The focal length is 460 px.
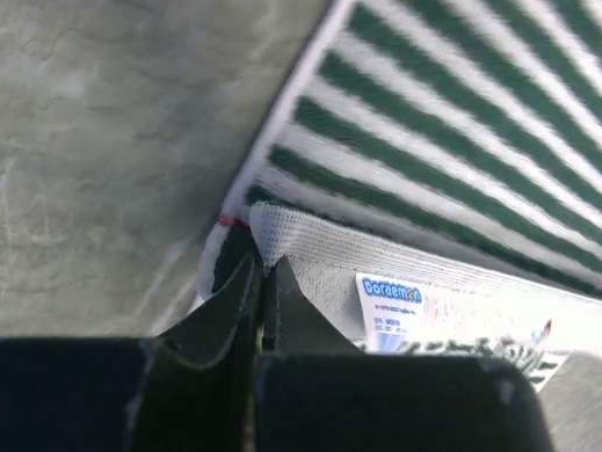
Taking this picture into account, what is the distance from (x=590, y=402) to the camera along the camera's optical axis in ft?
1.704

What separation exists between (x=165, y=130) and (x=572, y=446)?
2.209ft

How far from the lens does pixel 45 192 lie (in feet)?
0.425

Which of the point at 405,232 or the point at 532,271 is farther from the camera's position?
the point at 532,271

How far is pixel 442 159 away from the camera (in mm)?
194

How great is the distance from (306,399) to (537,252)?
277mm

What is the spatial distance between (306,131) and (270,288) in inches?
2.52

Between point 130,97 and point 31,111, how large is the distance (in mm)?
26

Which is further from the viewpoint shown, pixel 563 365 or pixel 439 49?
pixel 563 365

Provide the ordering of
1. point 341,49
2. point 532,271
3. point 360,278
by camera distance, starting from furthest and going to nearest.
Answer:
1. point 532,271
2. point 360,278
3. point 341,49

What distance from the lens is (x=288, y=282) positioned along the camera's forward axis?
4.53 inches

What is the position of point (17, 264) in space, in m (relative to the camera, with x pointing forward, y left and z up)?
(0.138, 0.088, -0.012)

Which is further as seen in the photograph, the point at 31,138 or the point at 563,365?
the point at 563,365

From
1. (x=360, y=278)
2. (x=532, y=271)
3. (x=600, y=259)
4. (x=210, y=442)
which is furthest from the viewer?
(x=600, y=259)

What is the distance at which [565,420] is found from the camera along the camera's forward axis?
0.511 meters

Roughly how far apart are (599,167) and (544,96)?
82 millimetres

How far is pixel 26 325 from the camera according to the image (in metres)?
0.150

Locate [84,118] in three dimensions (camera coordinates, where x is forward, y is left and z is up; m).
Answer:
(0.124, 0.061, 0.030)

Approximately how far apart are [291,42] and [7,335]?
5.29 inches

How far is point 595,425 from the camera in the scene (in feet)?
1.933

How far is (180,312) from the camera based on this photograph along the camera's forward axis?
177mm

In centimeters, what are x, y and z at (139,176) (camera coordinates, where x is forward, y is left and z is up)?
(14.0, 5.1, 1.5)

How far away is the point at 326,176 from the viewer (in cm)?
17.2
